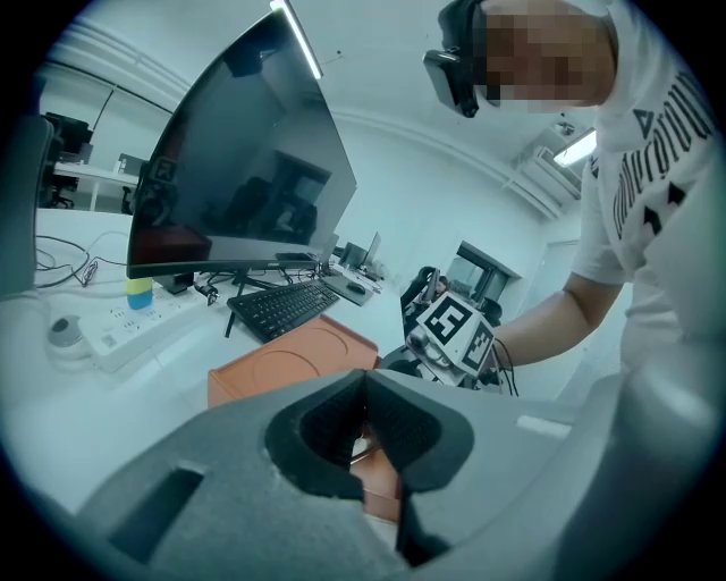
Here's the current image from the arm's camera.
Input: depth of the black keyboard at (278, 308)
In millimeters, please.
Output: Around 389 mm
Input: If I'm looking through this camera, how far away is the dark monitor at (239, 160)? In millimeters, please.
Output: Around 180 mm
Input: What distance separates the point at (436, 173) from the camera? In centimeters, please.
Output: Around 223.1 cm
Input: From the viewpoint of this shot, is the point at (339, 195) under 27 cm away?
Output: Nope
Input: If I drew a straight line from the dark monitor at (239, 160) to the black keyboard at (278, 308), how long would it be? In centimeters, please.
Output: Around 31.4 cm
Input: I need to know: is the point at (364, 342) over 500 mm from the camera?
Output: Nope
